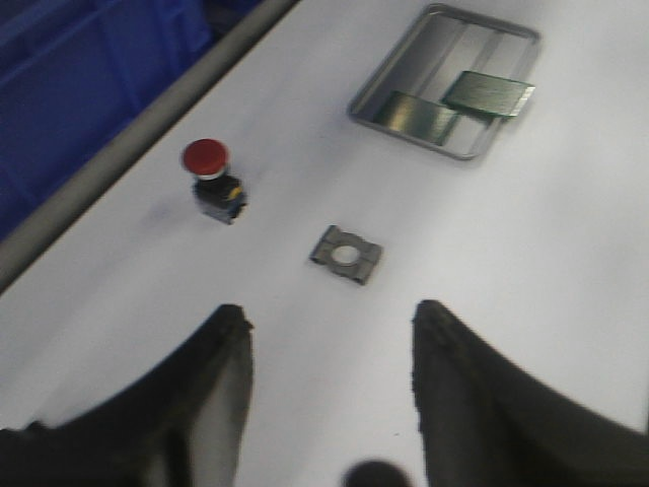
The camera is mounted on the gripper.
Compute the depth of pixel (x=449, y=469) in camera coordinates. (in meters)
0.094 m
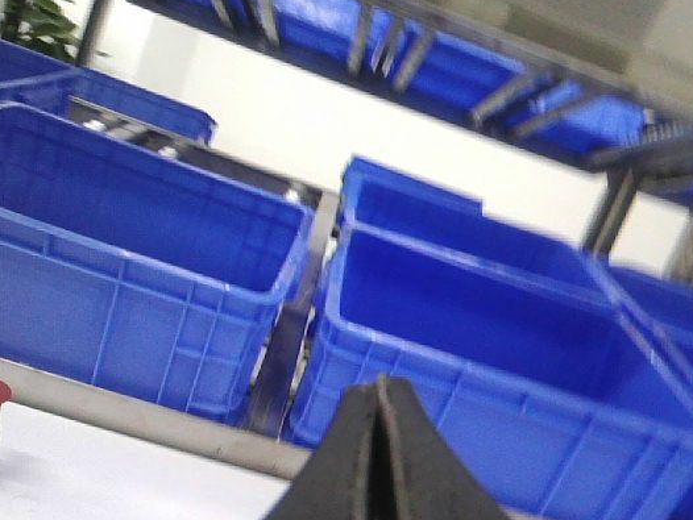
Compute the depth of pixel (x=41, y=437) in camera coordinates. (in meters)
0.581 m
